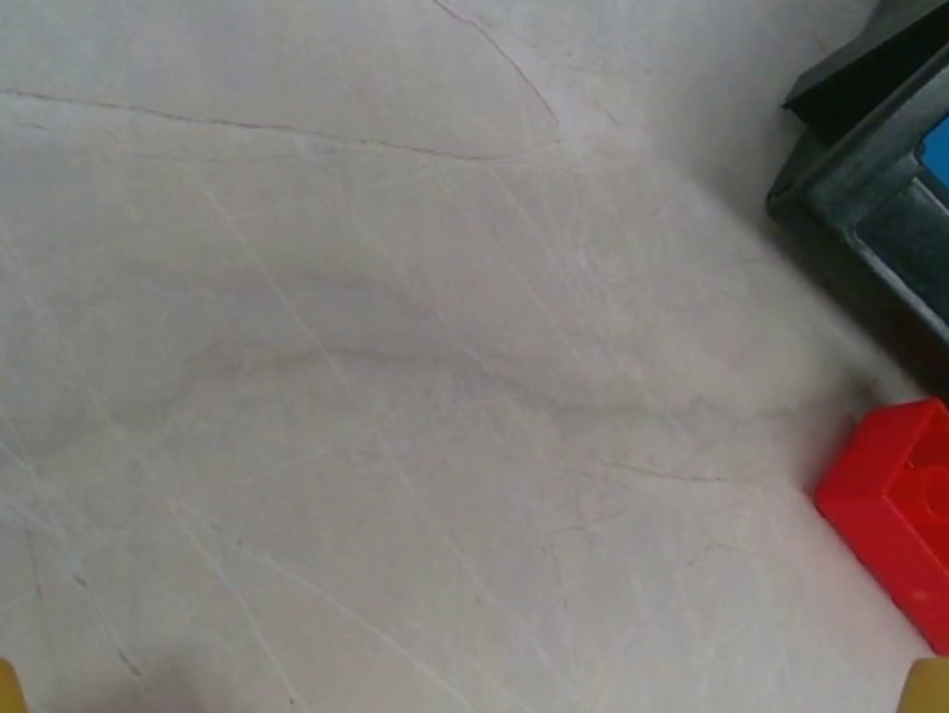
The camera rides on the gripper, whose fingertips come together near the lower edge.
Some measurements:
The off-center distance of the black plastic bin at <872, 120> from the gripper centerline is eight centimetres right.
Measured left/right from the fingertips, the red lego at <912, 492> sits ten centimetres right.
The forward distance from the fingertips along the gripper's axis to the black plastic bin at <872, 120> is eleven centimetres.
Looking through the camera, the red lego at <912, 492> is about nineteen centimetres away.
